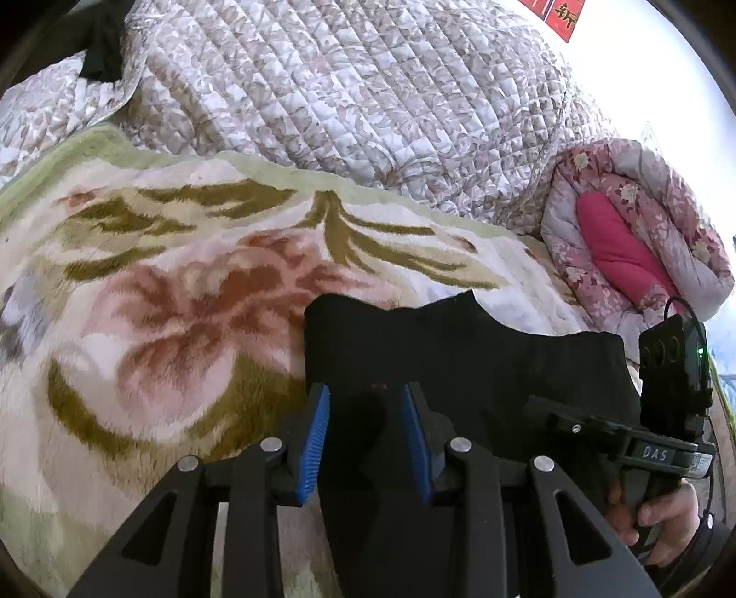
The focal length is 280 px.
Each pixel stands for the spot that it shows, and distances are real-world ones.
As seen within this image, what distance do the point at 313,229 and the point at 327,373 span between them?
179mm

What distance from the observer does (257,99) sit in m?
0.298

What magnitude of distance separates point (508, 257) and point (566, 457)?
13.91 inches

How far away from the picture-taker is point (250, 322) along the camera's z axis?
167 mm

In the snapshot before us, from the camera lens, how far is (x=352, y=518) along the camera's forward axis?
0.096 metres

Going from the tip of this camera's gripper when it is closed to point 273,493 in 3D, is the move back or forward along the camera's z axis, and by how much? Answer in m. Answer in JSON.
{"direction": "back", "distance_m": 0.069}

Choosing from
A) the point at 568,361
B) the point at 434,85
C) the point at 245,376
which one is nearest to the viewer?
the point at 245,376

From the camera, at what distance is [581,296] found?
0.426 m

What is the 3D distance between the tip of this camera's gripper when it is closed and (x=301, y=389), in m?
0.039

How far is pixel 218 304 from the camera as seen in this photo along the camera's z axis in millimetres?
174

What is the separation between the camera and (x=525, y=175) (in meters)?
0.456

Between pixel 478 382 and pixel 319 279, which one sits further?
pixel 319 279

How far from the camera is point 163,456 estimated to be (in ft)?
0.324

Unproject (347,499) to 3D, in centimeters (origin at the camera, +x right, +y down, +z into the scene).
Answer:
(-0.7, 7.8, 10.2)

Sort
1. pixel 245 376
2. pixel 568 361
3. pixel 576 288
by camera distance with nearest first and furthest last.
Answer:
pixel 245 376 < pixel 568 361 < pixel 576 288

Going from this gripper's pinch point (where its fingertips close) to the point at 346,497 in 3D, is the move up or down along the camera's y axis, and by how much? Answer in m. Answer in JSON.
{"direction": "down", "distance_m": 0.042}

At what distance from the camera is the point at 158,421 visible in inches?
4.35

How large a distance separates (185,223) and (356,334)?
0.190 metres

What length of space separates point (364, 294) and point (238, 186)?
0.640 ft

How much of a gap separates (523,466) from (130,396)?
183 millimetres

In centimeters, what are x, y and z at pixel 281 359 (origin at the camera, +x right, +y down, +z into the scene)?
(-4.7, 2.5, 15.6)

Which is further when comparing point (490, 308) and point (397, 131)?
point (397, 131)

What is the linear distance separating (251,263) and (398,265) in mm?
148

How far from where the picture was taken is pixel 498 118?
1.191ft

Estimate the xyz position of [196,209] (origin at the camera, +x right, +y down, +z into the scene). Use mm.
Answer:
(-160, -101, 222)

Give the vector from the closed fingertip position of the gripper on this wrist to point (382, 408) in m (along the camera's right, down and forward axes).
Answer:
(0.009, 0.010, 0.002)

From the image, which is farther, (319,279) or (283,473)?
(319,279)
